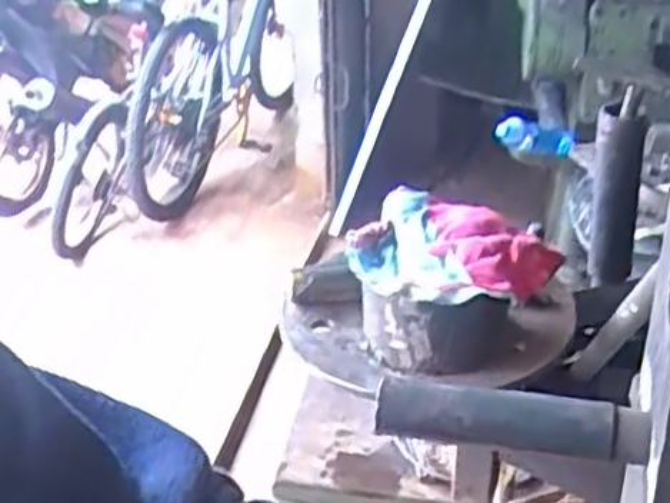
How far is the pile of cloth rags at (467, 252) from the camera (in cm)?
68.7
